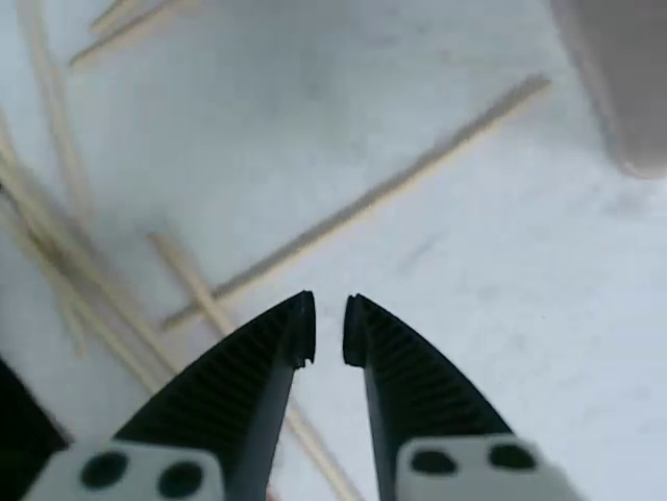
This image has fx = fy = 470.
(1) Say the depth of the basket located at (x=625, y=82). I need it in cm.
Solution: 17.9 cm
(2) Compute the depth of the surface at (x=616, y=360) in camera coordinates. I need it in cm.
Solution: 21.9 cm
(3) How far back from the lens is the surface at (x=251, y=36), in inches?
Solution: 7.4 in
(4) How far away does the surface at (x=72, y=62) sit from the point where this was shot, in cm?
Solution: 18.2 cm
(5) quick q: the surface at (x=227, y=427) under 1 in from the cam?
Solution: nope
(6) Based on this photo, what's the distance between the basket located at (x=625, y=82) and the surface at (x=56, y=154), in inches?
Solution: 8.7 in
